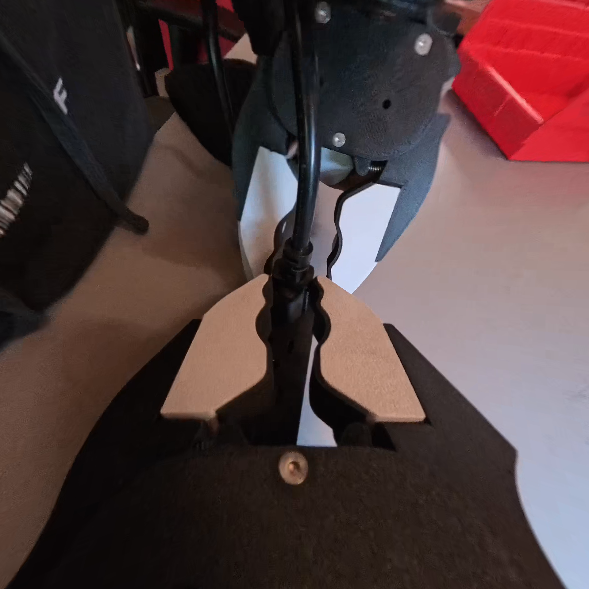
depth at point (53,478): 13.1 cm.
camera depth of point (37,105): 13.1 cm.
closer: point (144,65) or point (484,413): Point (484,413).
point (121,46) depth estimate: 18.0 cm.
farthest of point (99,338) and point (482,358): Point (482,358).
range point (99,338) to point (484,413): 27.3 cm.
point (482,358)–point (37,105) distance: 33.0 cm.
